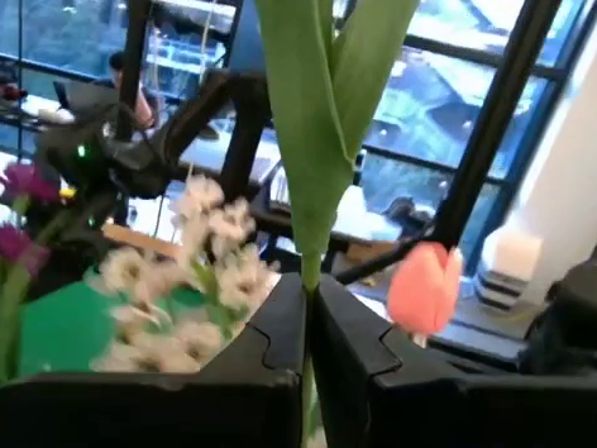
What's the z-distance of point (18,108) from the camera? 219.2cm from the camera.
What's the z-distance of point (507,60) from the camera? 59.0cm from the camera.
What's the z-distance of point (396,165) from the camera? 379.4cm from the camera.
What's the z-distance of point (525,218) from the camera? 315.5cm from the camera.
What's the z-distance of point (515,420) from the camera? 3.7cm from the camera.
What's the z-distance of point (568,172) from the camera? 291.8cm from the camera.
